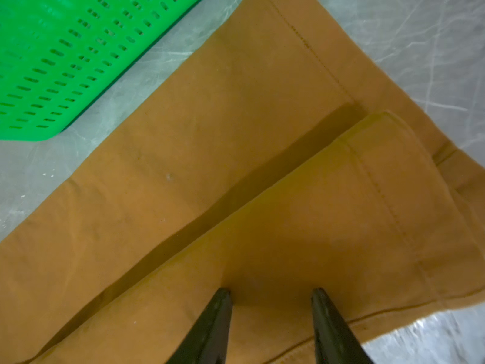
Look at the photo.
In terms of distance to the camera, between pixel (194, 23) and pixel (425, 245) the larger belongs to pixel (194, 23).
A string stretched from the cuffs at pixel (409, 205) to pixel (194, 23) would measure 17.2 centimeters.
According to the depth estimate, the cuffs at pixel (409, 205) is 7.9 centimeters from the camera.
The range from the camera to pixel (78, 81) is 15.0 centimeters.
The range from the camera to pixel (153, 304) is 11.7 centimeters.
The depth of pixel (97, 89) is 16.3 centimeters.
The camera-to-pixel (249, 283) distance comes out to 10.0 centimeters.
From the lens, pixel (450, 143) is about 9.1 centimeters away.
